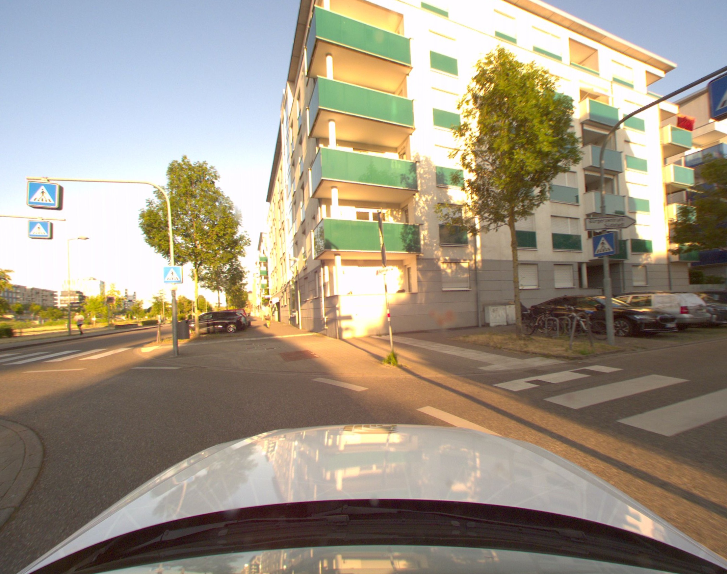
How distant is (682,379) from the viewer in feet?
18.2

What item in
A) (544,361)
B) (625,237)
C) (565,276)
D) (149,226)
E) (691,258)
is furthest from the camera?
(691,258)

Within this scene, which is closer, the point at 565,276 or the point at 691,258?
the point at 565,276

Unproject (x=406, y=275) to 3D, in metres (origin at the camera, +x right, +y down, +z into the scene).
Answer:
(2.13, -0.55, 16.30)

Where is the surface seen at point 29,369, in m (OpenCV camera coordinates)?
(-9.74, 2.38, 9.54)

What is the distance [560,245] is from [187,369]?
64.1 feet

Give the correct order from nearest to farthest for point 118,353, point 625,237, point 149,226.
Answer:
1. point 118,353
2. point 149,226
3. point 625,237

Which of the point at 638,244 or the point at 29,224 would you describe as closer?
the point at 29,224

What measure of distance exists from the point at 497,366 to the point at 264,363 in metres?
5.93

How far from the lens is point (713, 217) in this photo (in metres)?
18.1

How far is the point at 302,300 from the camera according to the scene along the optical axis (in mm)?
21694

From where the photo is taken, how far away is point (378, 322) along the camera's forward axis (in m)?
14.0

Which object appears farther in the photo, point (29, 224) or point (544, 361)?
point (29, 224)

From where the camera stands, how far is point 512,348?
29.2 ft

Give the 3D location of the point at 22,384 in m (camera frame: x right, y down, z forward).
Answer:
(-7.59, 2.14, 7.26)

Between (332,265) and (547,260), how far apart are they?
12.2m

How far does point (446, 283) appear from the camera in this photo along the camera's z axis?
51.5ft

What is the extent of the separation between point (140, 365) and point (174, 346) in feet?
16.4

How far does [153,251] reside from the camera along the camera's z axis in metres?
15.7

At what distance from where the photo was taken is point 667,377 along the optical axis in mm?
5620

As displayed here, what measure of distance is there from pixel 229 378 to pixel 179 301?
267ft

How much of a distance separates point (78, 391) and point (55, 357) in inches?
329

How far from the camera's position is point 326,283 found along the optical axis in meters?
15.1
